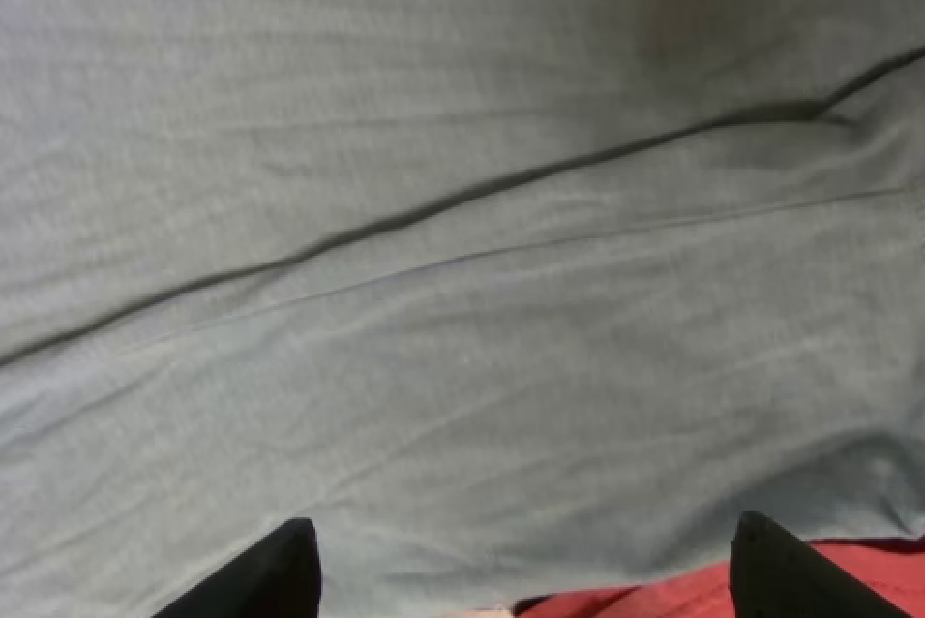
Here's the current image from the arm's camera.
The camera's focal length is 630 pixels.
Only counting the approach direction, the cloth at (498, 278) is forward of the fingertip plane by 13 centimetres.
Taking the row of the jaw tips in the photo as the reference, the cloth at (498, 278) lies above it.
